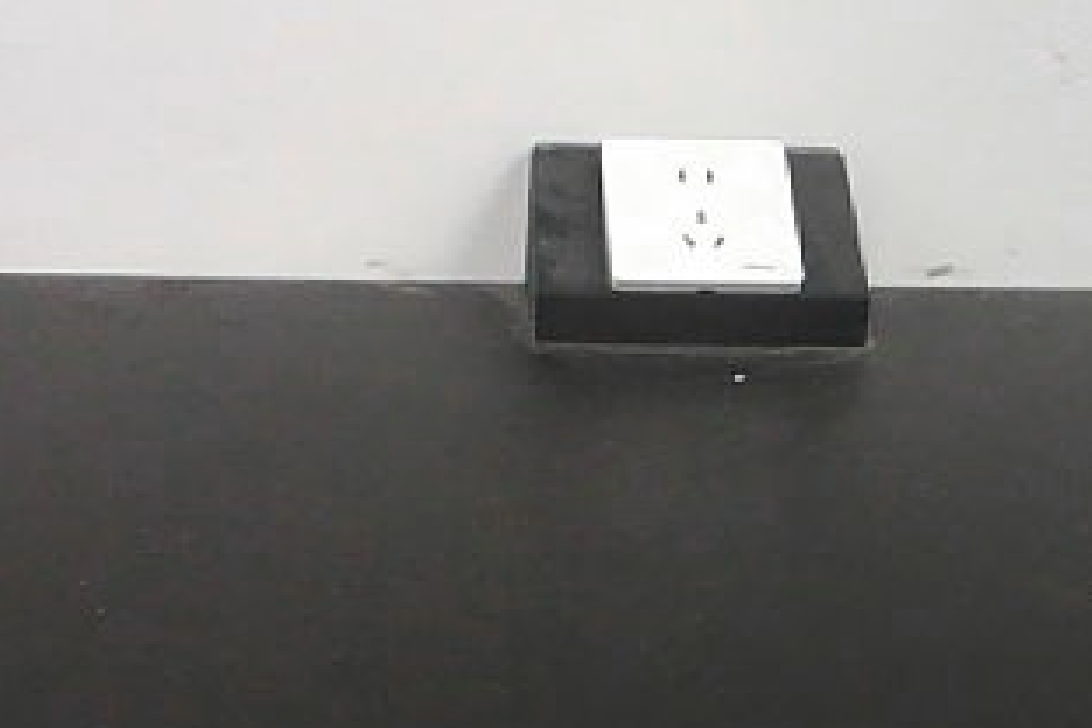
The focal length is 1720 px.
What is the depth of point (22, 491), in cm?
59.3
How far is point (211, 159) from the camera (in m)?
0.80
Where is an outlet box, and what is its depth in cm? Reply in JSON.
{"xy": [701, 211], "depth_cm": 76.4}
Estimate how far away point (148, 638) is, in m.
0.50
